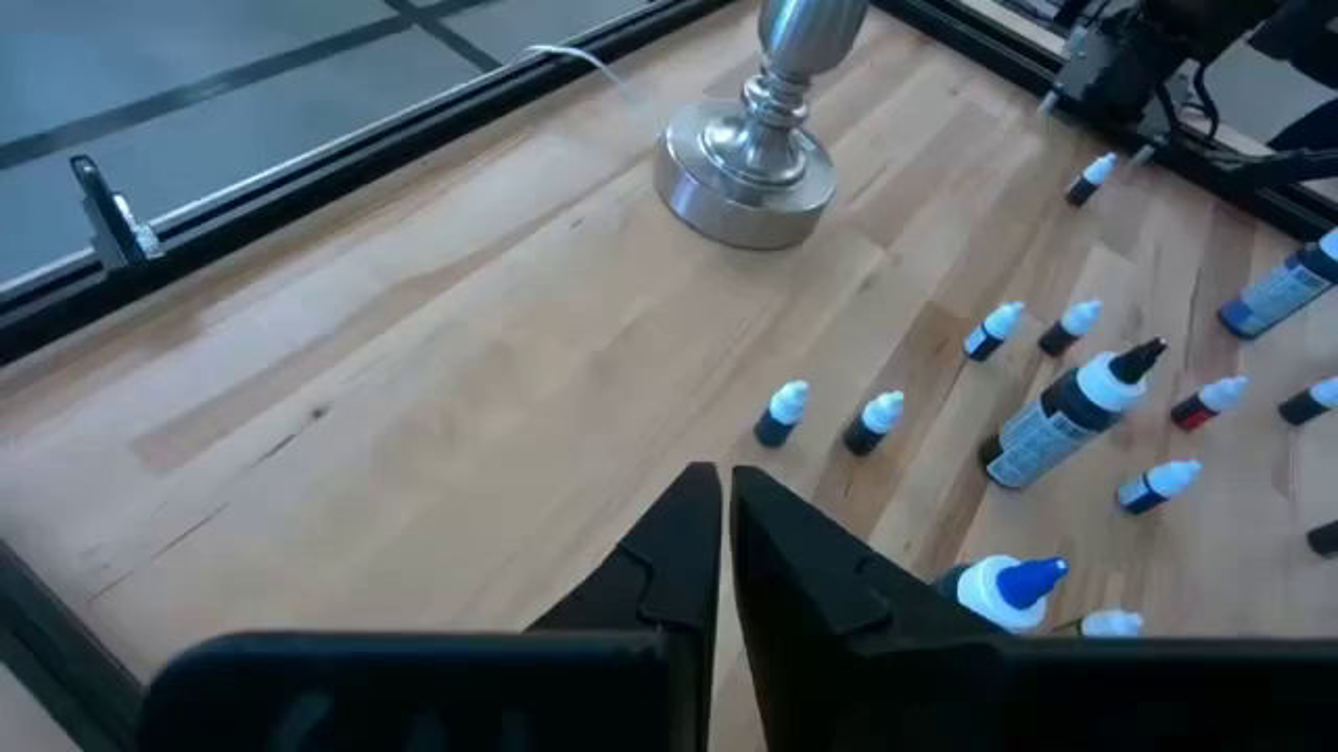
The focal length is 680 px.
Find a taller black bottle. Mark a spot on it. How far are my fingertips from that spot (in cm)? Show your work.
Where the fingertips would meet: pixel (736, 499), depth ≈ 11.0 cm
Taller black bottle: pixel (1079, 406), depth ≈ 34.3 cm
Ahead = object depth - fingertip depth = 34.3 - 11.0 = 23.3 cm
Right of the fingertips ≈ 19.7 cm
Down from the fingertips ≈ -0.6 cm
Total distance = sqrt(ahead^2 + right^2 + down^2) = sqrt(23.3^2 + 19.7^2 + (-0.6)^2) = 30.5 cm
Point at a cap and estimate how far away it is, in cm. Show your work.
Location: (1029, 577)
Edge pixels: (1000, 594), (1067, 569)
Size in pixels = sqrt((1067 - 1000)^2 + (594 - 569)^2) = 72 px
Physical size ≈ 2.4 cm
Depth = focal length * physical size / size in pixels = 680 * 2.4 / 72 = 22.7 cm
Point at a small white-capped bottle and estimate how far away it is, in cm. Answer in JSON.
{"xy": [1167, 479], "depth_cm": 39.0}
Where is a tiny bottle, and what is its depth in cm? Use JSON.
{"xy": [870, 427], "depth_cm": 37.0}
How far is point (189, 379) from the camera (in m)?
0.33
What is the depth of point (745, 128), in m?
0.46
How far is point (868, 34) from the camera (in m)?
0.73
